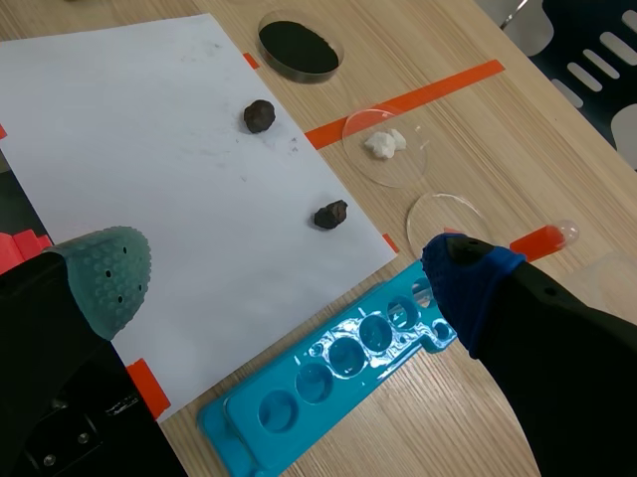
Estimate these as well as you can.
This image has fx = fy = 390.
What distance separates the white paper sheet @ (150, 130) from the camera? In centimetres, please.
about 30.5cm
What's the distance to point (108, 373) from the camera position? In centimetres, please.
about 22.7cm
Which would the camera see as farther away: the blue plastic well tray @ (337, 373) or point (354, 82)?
point (354, 82)
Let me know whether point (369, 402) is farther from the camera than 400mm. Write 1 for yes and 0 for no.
0
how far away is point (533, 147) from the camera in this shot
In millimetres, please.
about 458mm
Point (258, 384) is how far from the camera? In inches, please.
about 7.4in
